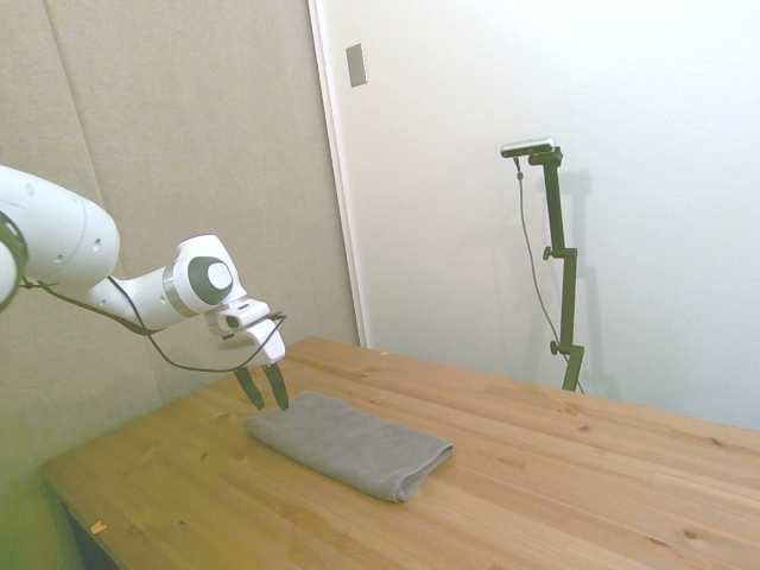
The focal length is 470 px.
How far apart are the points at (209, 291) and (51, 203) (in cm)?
27.7
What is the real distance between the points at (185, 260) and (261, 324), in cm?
16.5
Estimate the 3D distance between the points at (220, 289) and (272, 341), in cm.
12.8
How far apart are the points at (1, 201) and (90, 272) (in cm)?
12.5
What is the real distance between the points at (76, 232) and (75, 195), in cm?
5.2
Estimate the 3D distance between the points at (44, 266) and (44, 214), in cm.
6.1
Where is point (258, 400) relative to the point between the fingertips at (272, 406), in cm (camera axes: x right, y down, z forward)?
-3.4, -0.6, 2.4
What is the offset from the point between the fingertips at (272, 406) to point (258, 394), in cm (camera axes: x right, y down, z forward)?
-3.4, -1.7, 2.6
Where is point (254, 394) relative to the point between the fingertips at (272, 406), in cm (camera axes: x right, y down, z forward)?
-4.0, -1.8, 2.1
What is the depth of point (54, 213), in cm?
50.4
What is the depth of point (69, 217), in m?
0.520
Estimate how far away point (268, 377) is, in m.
0.857
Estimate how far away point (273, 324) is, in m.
0.834
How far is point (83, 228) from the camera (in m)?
0.531
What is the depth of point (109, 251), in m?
0.570
